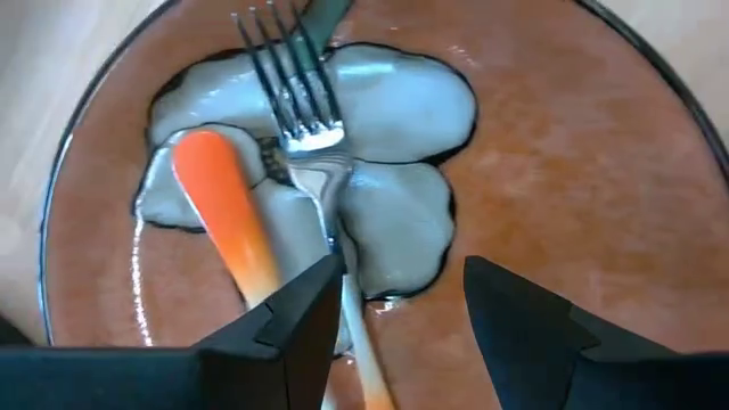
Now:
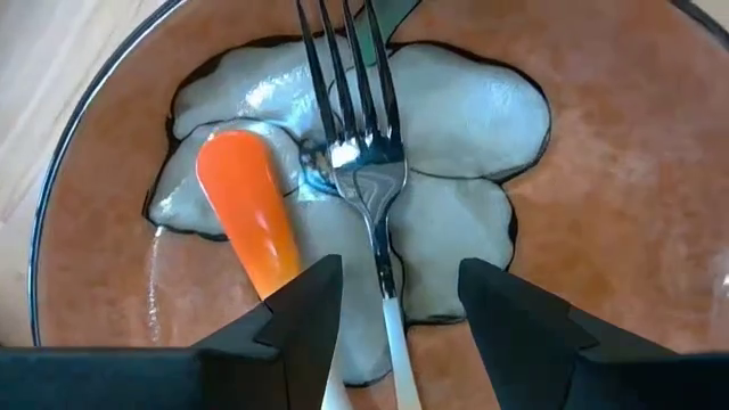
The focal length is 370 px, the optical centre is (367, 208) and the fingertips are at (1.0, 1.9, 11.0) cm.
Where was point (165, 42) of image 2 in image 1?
[135, 65]
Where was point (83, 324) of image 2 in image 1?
[87, 310]
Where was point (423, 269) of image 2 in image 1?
[374, 250]
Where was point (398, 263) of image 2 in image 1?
[352, 245]
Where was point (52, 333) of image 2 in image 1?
[63, 320]
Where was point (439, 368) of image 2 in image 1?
[395, 343]
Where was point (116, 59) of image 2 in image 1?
[96, 84]
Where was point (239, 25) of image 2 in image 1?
[197, 43]
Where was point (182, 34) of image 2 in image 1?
[149, 56]
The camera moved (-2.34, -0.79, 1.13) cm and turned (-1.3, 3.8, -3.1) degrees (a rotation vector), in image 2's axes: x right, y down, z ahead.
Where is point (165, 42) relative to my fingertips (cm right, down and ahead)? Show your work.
Match in image 1: (135, 65)
Lens distortion: small
Corrected for the turn = (135, 65) rotated by (1.3, -3.8, 3.1) degrees = (106, 35)
Parallax in x = 106 − 165 = -59 px
Pixels from centre = 106 − 367 = -261 px
Depth = (focal length × move right − pixels from centre × move ahead) ÷ parallax = (370 × (-2.34) − (-261) × 1.13) ÷ (-59) = (-865.8 − (-294.93)) ÷ (-59) = -570.87 ÷ (-59) = 9.7 cm
Right of the camera = (x − centre x) × depth ÷ focal length = (165 − 367) × 9.7 ÷ 370 = -5.3 cm
Down from the camera = (y − centre y) × depth ÷ focal length = (42 − 208) × 9.7 ÷ 370 = -4.4 cm
Offset = (right, down, depth) − fingertips = (-5.3, -4.4, 9.7) − (1.0, 1.9, 11.0) = (-6.3, -6.3, -1.3) cm
Between the fingers? no
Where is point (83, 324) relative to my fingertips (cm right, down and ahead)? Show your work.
Match in image 1: (87, 310)
Lens distortion: small
Corrected for the turn = (87, 310) rotated by (1.3, -3.8, 3.1) degrees = (43, 290)
Parallax in x = 43 − 83 = -40 px
Pixels from centre = 43 − 367 = -324 px
Depth = (focal length × move right − pixels from centre × move ahead) ÷ parallax = (370 × (-2.34) − (-324) × 1.13) ÷ (-40) = (-865.8 − (-366.12)) ÷ (-40) = -499.68 ÷ (-40) = 12.5 cm
Right of the camera = (x − centre x) × depth ÷ focal length = (83 − 367) × 12.5 ÷ 370 = -9.6 cm
Down from the camera = (y − centre y) × depth ÷ focal length = (324 − 208) × 12.5 ÷ 370 = 3.9 cm
Offset = (right, down, depth) − fingertips = (-9.6, 3.9, 12.5) − (1.0, 1.9, 11.0) = (-10.6, 2.0, 1.5) cm
Between the fingers? no
